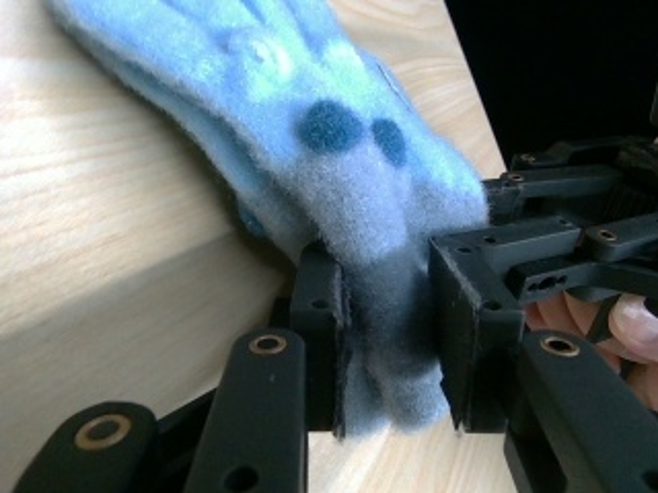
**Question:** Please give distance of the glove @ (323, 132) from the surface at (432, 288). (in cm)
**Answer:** 3.8 cm

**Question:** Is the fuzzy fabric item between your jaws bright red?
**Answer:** No, it's blue

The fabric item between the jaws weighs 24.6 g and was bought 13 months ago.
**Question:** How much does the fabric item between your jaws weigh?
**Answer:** 24.6 g

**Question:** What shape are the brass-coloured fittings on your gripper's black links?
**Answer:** Round, like rings

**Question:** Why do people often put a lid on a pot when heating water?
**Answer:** A lid keeps heat in, so the water boils sooner.

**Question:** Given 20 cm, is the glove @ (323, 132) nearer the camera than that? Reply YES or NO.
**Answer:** YES

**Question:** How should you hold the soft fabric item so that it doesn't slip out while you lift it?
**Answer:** Grip a thick, bunched part firmly

